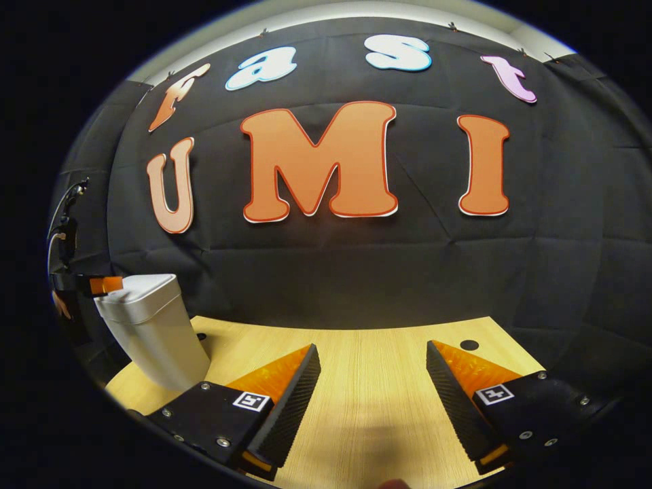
Please tell me the depth of the bare desktop at pixel (363, 400) as seen from the camera.
1: 240 mm
2: 533 mm
3: 358 mm
Answer: 3: 358 mm
Are the camera and the surface at (418, 365) separated by more than 700 mm?
1: No
2: Yes
Answer: 1: No
Give the 3D distance separating the bare desktop at pixel (363, 400) and the surface at (342, 206).
1: 919 mm
2: 275 mm
3: 503 mm
4: 1680 mm
Answer: 3: 503 mm
Estimate how far the surface at (508, 314) lies from the surface at (228, 131) in the physical scene.
1: 1666 mm
2: 1112 mm
Answer: 2: 1112 mm
Roughly how far is the surface at (418, 365) from the surface at (412, 227) in the actual scene?
1: 596 mm
2: 406 mm
3: 876 mm
Answer: 2: 406 mm
The surface at (225, 301) is how far from the camera?
1: 1226 mm
2: 642 mm
Answer: 2: 642 mm
Need depth of the surface at (366, 360) from the camera.
1: 322 mm
2: 492 mm
Answer: 2: 492 mm
Can you tell how far the surface at (342, 206) is from the camera?
1: 490 mm
2: 316 mm
Answer: 1: 490 mm
